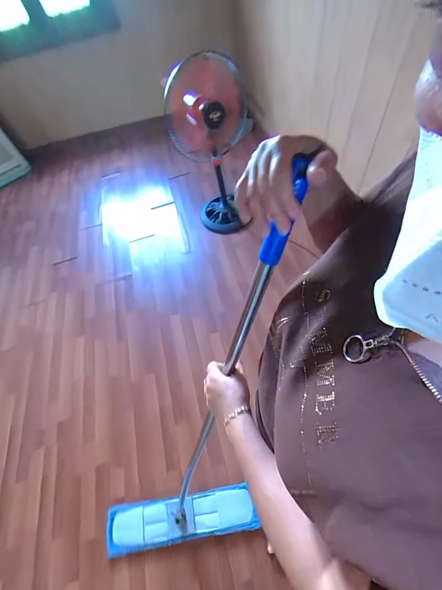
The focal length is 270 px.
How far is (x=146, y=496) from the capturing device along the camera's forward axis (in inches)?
44.57

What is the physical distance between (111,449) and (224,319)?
0.85 metres

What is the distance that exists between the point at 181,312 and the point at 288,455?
4.478ft

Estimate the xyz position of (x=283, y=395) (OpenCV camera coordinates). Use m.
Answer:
(0.066, 0.106, 0.280)

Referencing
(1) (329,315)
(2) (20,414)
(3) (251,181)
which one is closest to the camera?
(1) (329,315)

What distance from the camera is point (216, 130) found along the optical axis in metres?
1.29

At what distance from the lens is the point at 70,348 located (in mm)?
1585

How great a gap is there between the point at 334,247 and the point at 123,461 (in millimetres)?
1308

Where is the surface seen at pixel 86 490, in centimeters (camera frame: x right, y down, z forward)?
(-58.4, 85.1, 116.3)

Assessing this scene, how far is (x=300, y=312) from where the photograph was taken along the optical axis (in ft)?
0.99

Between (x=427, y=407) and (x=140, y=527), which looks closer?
(x=427, y=407)

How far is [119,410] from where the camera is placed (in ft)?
4.20

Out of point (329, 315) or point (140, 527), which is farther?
point (140, 527)

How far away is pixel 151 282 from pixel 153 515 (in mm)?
1230

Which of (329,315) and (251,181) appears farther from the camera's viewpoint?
(251,181)

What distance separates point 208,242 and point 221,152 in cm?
52.9

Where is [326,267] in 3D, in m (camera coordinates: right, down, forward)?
(0.116, -0.030, 0.295)

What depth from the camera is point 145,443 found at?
1.24 metres

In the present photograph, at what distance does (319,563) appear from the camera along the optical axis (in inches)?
10.38

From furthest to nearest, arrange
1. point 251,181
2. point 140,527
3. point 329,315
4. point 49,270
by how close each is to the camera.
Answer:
1. point 49,270
2. point 140,527
3. point 251,181
4. point 329,315

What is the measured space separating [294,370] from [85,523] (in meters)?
1.39

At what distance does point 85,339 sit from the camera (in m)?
1.53

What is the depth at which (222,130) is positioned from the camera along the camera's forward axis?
4.449 ft
